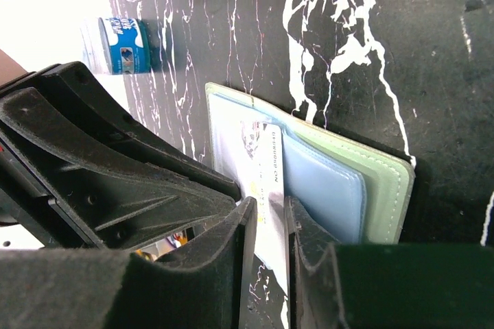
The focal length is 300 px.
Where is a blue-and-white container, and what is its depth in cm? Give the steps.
Pixel: (115, 54)
Edge pixels: (113, 17), (117, 73)
Apparent size = √((117 − 113)² + (73 − 17)²) = 56 px
True size ≈ 6.2 cm
Depth = focal length × true size ÷ apparent size = 300 × 6.2 ÷ 56 = 33.2 cm
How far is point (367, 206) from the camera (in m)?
0.110
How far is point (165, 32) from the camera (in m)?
0.285
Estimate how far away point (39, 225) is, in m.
0.154
